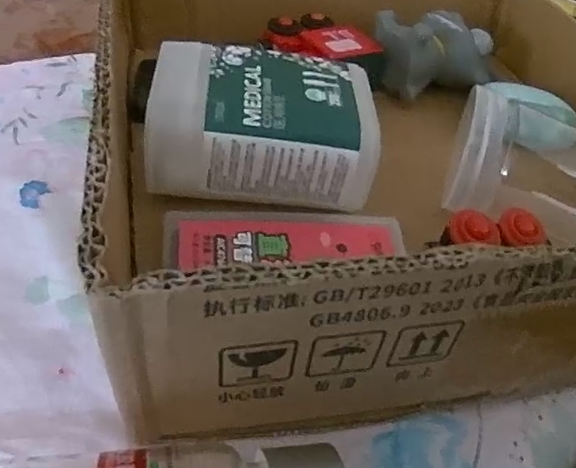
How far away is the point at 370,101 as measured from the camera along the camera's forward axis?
0.221 metres

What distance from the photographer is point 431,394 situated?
183 millimetres

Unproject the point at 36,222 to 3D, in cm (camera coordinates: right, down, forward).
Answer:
(-10.5, -0.7, 23.8)

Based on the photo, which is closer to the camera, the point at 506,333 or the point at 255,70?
the point at 506,333

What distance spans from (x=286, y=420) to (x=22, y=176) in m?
0.171

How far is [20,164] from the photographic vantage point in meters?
0.266

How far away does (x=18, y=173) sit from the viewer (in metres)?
0.260

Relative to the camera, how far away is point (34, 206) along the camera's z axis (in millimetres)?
245

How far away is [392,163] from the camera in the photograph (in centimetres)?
27.4

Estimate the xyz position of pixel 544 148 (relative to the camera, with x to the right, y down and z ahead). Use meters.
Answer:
(0.099, -0.036, 0.214)

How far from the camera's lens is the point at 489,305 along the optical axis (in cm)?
15.4

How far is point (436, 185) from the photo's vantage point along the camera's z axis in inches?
10.46

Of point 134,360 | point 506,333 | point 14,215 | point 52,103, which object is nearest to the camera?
point 134,360

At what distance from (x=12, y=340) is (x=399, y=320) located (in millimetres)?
136

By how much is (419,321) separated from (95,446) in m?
0.105

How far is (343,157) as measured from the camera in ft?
0.678

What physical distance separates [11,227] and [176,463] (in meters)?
0.152

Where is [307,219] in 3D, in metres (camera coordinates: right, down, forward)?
(0.007, -0.005, 0.216)

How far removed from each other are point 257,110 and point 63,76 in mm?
176

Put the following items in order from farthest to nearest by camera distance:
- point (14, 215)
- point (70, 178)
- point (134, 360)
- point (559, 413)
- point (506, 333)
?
point (70, 178), point (14, 215), point (559, 413), point (506, 333), point (134, 360)

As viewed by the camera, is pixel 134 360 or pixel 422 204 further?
pixel 422 204

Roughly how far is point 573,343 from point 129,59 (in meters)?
0.247
